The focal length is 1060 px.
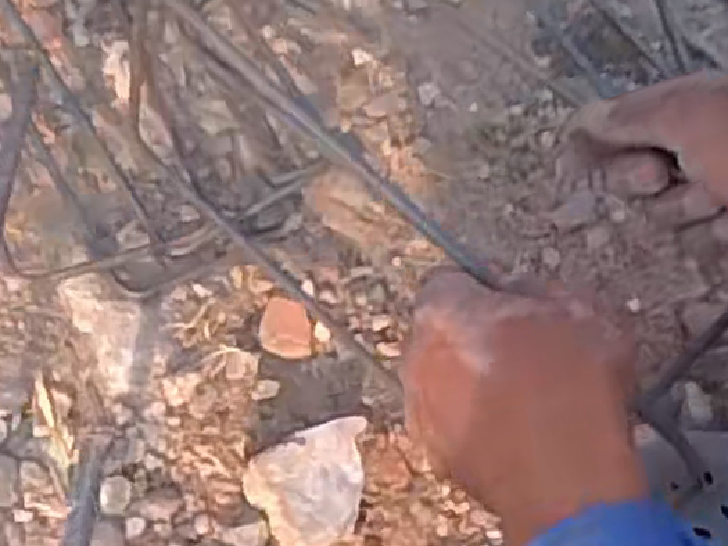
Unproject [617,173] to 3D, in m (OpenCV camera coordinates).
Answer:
(0.109, -0.042, 0.491)

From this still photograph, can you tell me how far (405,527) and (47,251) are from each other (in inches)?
10.35

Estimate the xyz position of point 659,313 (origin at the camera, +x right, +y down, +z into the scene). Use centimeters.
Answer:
(16.7, 2.5, 63.9)

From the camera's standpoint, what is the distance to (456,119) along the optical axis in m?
0.70

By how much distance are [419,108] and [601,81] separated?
0.385ft

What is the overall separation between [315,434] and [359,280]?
0.11 meters

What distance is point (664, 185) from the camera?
481 mm

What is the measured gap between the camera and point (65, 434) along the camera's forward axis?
560 millimetres

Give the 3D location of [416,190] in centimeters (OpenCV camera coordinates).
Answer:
(3.0, -5.0, 67.3)

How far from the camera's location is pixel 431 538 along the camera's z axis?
56.8 cm

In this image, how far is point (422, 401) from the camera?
396 millimetres

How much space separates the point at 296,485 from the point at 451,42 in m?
0.34

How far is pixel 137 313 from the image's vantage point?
0.59 meters

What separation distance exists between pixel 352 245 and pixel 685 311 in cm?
19.3

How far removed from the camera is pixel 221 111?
683 millimetres

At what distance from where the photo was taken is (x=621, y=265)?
0.65 m

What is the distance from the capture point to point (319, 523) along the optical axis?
53.5cm
